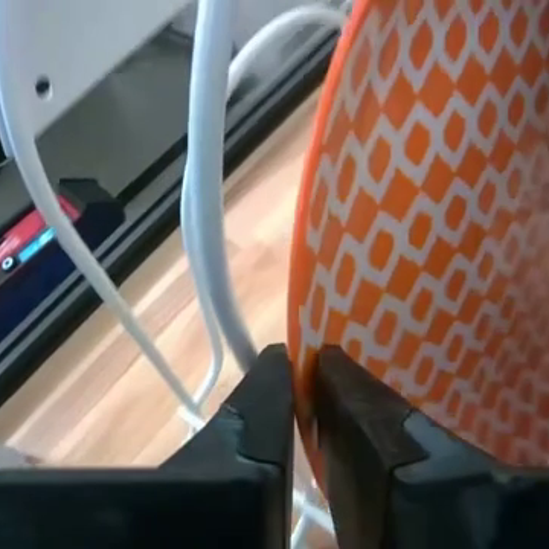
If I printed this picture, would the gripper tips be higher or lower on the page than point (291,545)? In the picture, the gripper tips appear higher than point (291,545).
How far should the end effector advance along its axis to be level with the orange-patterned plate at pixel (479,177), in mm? 31 millimetres along the approach axis.
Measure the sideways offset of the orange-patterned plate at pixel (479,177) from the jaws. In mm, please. 46 millimetres to the right.
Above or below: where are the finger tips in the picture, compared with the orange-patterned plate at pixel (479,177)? The finger tips appear below the orange-patterned plate at pixel (479,177) in the picture.
